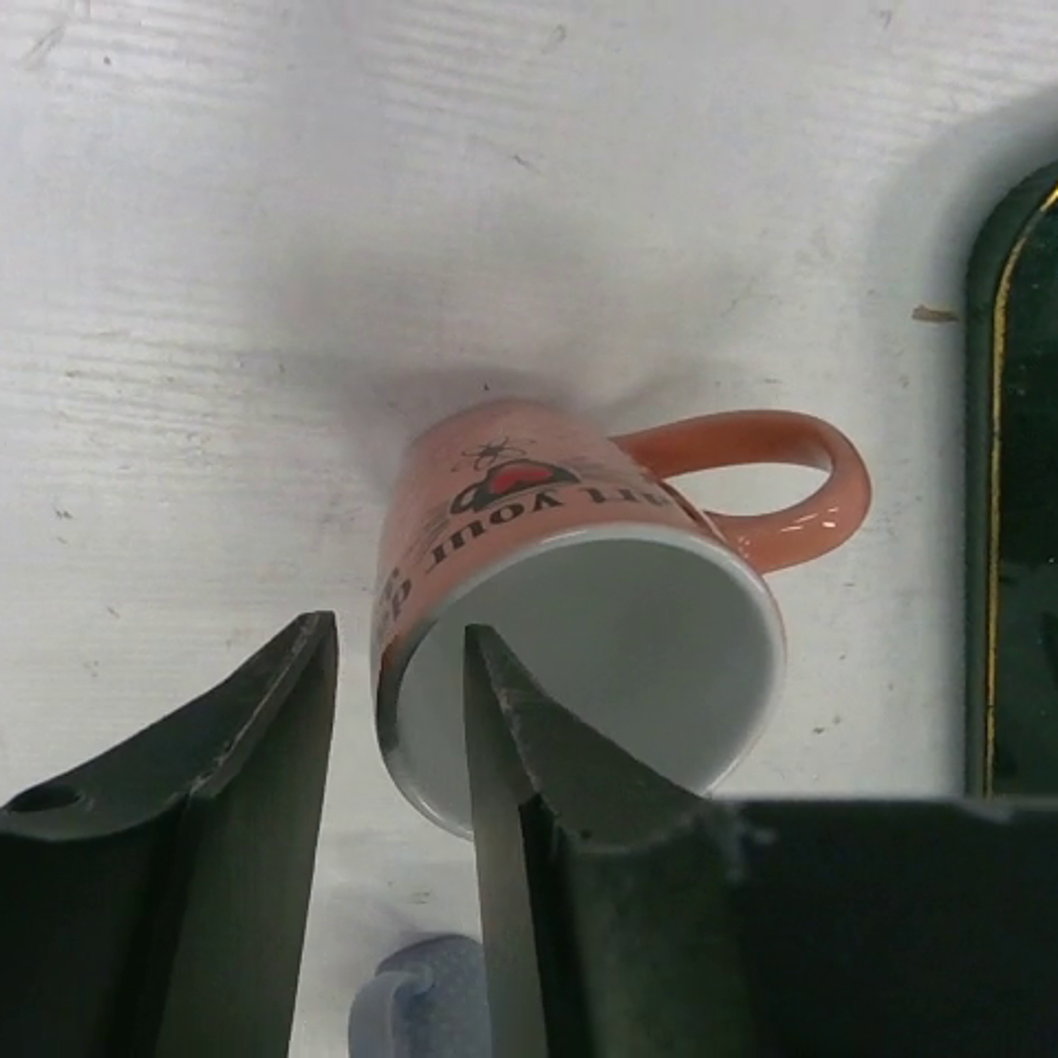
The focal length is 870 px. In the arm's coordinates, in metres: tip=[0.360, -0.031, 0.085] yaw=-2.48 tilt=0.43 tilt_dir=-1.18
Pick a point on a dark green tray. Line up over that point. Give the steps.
Dark green tray: at (1054, 254)
Spot straight below the gripper: (396, 638)
Offset right in the picture ≈ 0.161 m
Offset up in the picture ≈ 0.050 m
Picture right, in the arm's axes = (cos(yaw), sin(yaw)) = (cos(-2.48), sin(-2.48)) = (-0.789, -0.614)
Picture up, in the arm's axes = (-sin(yaw), cos(yaw)) = (0.614, -0.789)
Move = offset right · picture right + offset up · picture up = 0.161 · (-0.789, -0.614) + 0.050 · (0.614, -0.789) = (-0.096, -0.138) m
Target = tip + move = (0.360, -0.031) + (-0.096, -0.138) = (0.264, -0.169) m
Distance to move = √((-0.096)² + (-0.138)²) = 0.168 m
Lined up already (within 0.02 m)? 0.168 ≥ 0.02, so no
